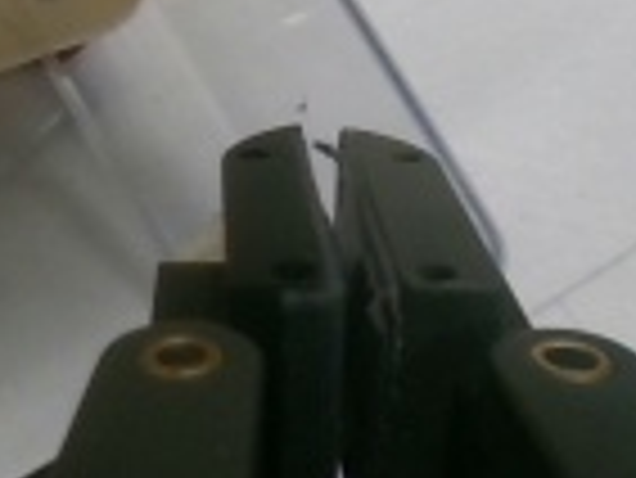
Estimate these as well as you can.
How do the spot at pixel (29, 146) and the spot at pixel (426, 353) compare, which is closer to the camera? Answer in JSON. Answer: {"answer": "spot at pixel (426, 353)"}
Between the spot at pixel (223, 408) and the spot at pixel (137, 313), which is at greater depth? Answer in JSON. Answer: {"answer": "spot at pixel (137, 313)"}
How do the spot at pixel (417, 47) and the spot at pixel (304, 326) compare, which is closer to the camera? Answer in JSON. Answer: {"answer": "spot at pixel (304, 326)"}
